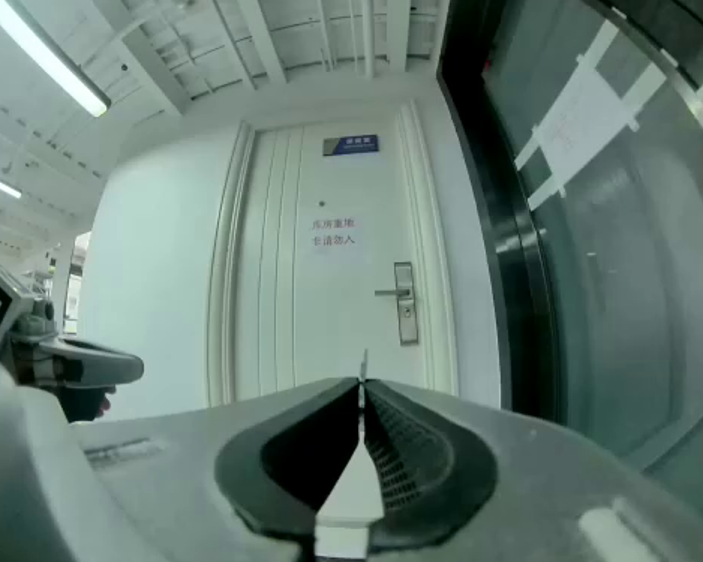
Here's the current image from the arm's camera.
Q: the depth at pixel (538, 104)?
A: 484 millimeters
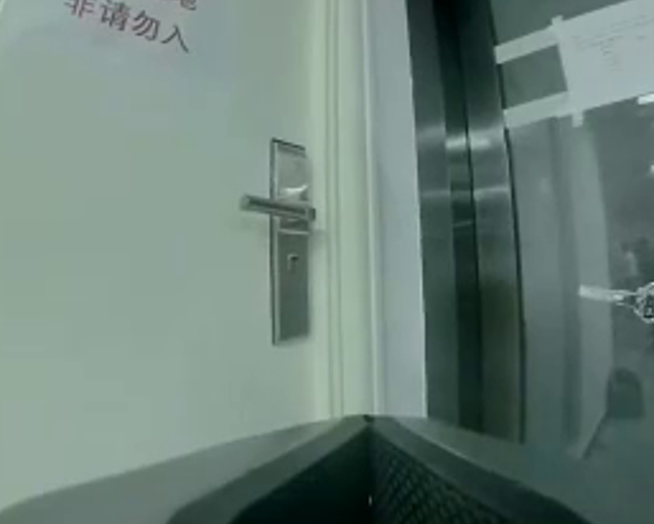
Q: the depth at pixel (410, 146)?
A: 837 millimeters
